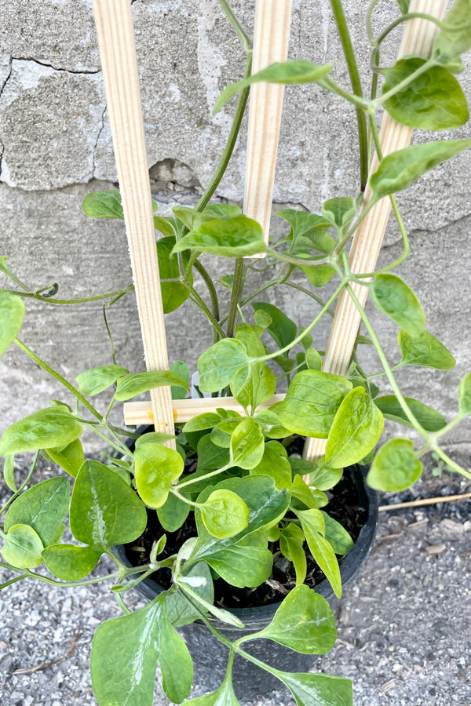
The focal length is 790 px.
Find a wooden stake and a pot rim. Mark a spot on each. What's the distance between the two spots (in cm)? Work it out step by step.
Wooden stake: pixel (188, 409), depth ≈ 50.2 cm
Pot rim: pixel (324, 586), depth ≈ 51.6 cm
Gap across the image ≈ 14.7 cm
Depth gap = 51.6 − 50.2 = 1.4 cm
Distance = √(gap across the image² + depth gap²) = √(14.7² + 1.4²) = 14.8 cm
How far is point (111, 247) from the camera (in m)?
0.616
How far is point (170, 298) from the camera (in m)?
0.474
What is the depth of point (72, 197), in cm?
58.6
